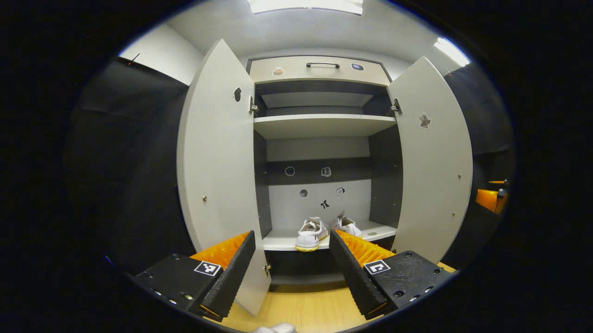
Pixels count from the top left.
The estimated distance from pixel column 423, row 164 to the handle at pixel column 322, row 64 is 0.47 m.
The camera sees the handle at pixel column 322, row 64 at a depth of 0.38 m.
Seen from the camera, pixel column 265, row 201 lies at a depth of 0.58 m.
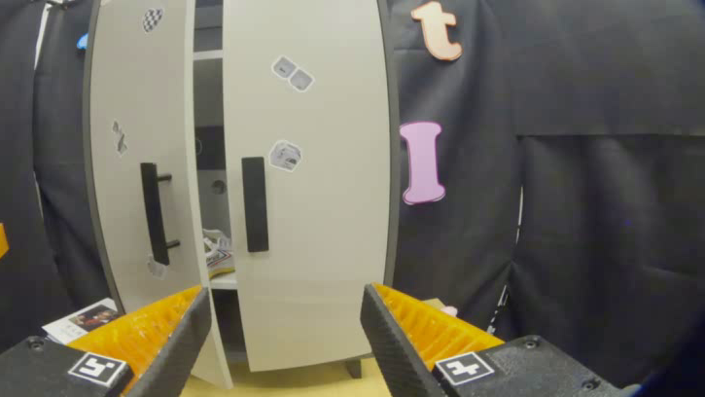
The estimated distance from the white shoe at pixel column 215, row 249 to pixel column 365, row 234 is 0.29 m.
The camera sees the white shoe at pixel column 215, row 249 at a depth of 0.54 m.
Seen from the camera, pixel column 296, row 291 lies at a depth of 0.46 m.
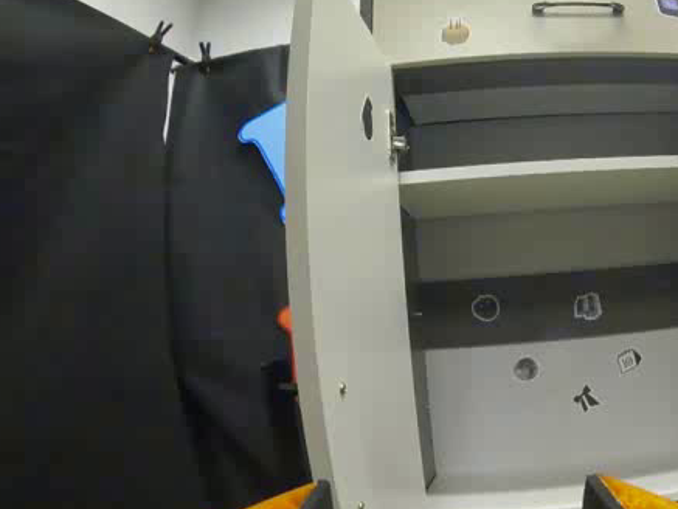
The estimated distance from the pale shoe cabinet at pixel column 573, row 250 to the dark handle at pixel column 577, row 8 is 0.39 m.
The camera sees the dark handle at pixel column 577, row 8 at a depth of 0.49 m.
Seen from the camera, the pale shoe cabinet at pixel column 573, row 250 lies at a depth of 0.65 m.
